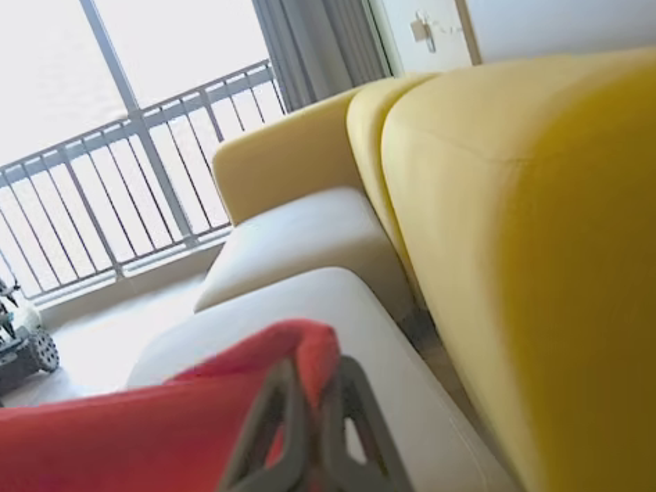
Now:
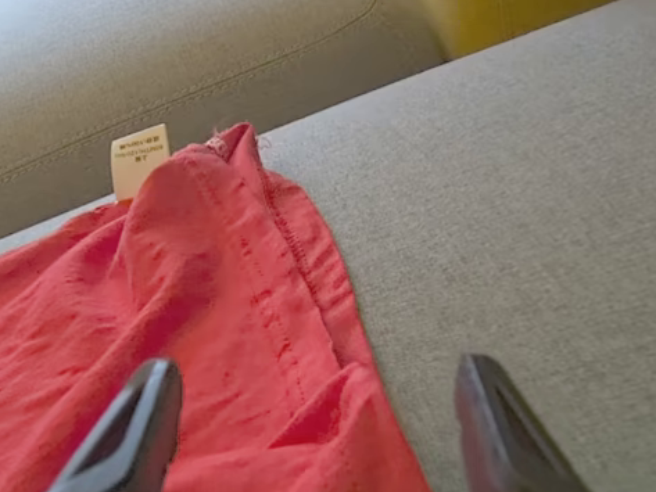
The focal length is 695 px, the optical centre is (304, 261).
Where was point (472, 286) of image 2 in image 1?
out of view
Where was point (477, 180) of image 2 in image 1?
out of view
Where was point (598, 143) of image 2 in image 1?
out of view
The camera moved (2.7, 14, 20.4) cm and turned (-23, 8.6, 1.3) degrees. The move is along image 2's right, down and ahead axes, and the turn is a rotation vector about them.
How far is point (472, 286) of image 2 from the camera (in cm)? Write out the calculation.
Match in image 1: out of view, so can't triangulate
Depth ≈ 19.3 cm
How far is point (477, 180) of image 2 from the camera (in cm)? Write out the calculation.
Match in image 1: out of view, so can't triangulate
Depth ≈ 22.9 cm
